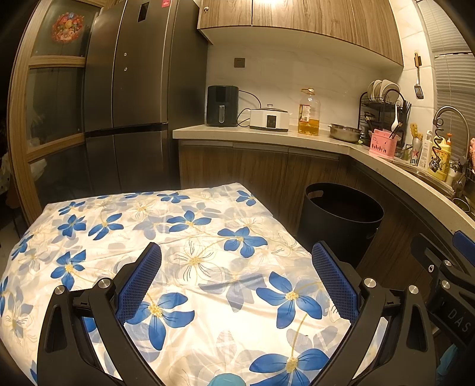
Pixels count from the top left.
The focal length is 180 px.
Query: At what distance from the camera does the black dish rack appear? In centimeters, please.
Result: 105.8 centimeters
